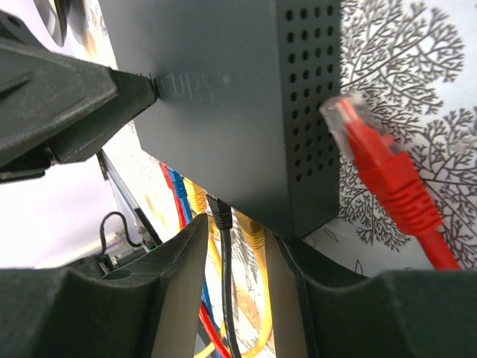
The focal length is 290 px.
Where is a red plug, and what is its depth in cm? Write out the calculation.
Pixel: (386, 171)
Edge pixels: (332, 99), (455, 259)
Size in pixels = √((455 - 332)² + (259 - 99)²) = 202 px
Actual size ≈ 5.5 cm
Distance = focal length · actual size / size in pixels = 290 · 5.5 / 202 = 7.9 cm
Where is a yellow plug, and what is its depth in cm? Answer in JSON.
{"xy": [196, 194], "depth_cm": 18.8}
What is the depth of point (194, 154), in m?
0.141
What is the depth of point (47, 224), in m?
0.636
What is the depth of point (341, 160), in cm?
10.1
